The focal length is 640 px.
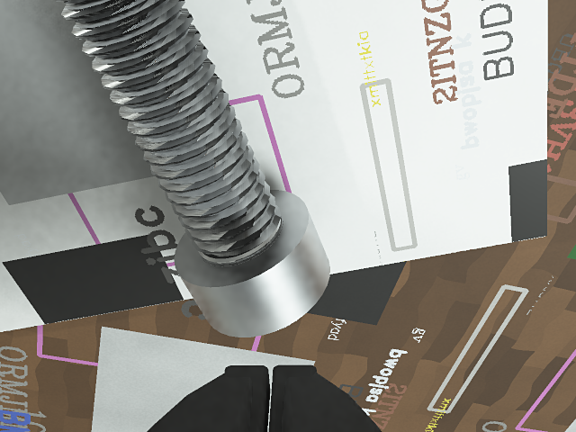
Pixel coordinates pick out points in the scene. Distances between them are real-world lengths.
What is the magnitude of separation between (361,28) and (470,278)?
98 millimetres

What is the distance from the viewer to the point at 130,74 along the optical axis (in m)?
0.108

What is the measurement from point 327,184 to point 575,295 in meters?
0.101

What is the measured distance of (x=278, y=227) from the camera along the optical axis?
0.437 ft

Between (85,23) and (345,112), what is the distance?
2.21 inches

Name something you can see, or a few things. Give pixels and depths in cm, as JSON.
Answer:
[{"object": "book", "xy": [312, 104], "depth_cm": 13.6}, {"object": "bolt", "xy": [204, 168], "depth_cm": 11.8}]

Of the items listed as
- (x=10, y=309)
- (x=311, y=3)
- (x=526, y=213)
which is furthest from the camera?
(x=10, y=309)

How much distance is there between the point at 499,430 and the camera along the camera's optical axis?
241 millimetres

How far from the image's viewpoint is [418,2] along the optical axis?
0.122 meters

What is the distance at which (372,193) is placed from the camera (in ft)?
0.491

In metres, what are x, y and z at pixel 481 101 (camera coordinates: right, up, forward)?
(0.042, 0.025, 0.134)

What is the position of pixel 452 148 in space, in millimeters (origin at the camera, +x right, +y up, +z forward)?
(37, 15, 142)

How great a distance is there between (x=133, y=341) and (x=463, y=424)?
126 mm

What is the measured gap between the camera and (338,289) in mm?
197

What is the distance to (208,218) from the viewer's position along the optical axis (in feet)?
0.412

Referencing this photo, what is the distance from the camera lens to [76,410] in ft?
0.773

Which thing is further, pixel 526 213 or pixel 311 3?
pixel 526 213
